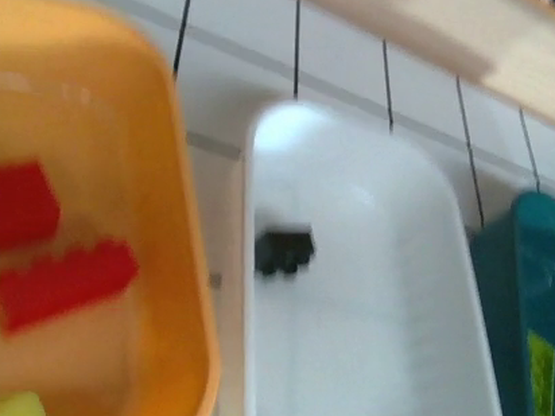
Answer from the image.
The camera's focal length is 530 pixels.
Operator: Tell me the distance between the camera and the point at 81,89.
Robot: 0.332 metres
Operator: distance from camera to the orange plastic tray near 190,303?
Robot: 0.254 metres
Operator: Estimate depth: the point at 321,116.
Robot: 0.347 metres
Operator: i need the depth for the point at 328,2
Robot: 0.516 metres
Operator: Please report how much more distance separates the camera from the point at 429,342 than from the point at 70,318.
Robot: 0.083 metres
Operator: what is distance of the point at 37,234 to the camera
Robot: 0.275 metres
